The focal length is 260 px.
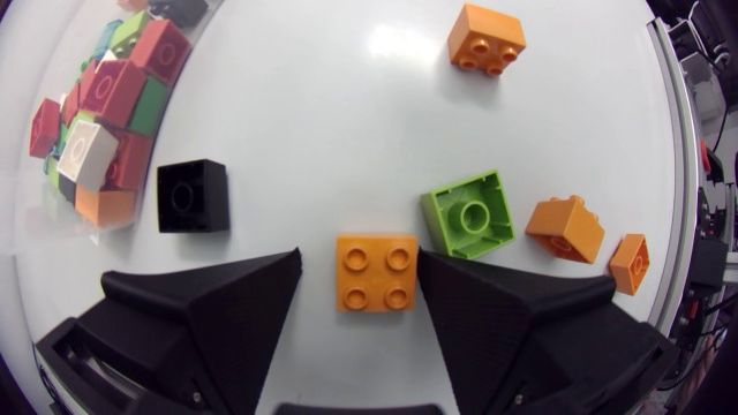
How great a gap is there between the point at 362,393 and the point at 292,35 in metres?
0.203

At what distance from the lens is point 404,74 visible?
0.403 ft

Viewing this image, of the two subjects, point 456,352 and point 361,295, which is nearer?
point 456,352

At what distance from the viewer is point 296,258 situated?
10.8cm

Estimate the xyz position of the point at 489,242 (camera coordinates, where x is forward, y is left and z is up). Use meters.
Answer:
(0.101, -0.057, -0.024)

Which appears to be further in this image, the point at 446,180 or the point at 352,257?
the point at 446,180

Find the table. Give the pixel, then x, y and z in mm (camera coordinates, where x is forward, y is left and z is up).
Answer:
(323, 104), at (122, 17, 41)

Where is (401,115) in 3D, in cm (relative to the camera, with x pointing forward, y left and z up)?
(12.1, -2.1, 3.5)

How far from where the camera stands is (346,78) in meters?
0.123

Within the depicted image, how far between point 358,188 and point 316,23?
9.6 cm

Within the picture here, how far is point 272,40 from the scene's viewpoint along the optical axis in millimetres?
125

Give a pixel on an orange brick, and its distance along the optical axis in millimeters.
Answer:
[377,273], 97 millimeters

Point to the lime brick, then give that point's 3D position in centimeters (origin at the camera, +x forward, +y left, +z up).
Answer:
(472, 216), at (10.5, -4.9, -1.2)

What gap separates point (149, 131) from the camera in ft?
0.369

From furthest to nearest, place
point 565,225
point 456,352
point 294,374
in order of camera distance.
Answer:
point 294,374
point 565,225
point 456,352

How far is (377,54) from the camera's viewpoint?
0.407 feet

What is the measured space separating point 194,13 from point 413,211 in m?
0.171

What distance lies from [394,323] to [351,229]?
0.168 ft

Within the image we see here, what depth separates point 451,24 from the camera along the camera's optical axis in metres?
0.126

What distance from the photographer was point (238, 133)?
4.78 inches
